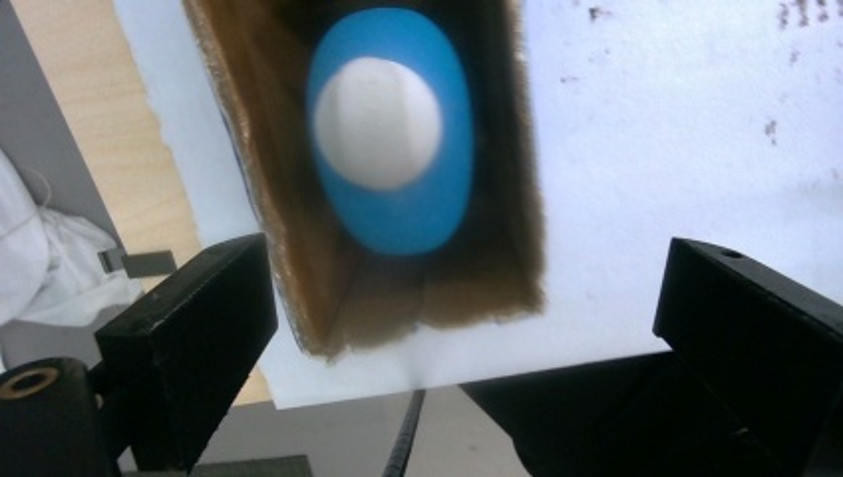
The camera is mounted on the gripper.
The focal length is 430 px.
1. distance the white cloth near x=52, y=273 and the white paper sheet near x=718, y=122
1.325 m
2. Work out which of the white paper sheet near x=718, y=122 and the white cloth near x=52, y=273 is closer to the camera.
The white paper sheet
